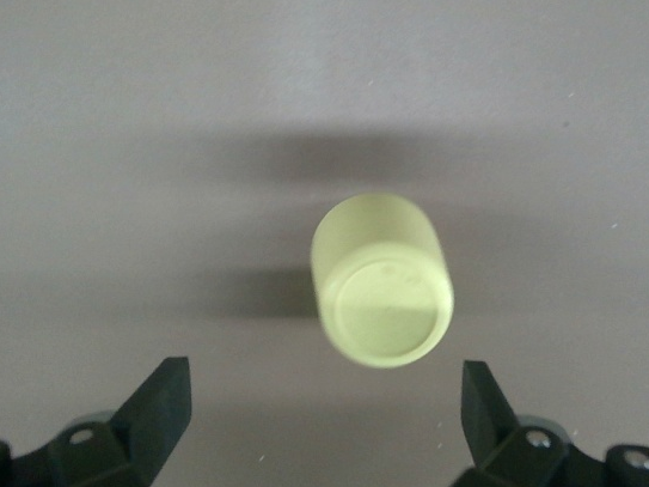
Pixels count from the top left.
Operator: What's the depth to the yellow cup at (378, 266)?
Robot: It's roughly 0.189 m from the lens.
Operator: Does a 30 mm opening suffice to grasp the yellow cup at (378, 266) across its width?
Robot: No.
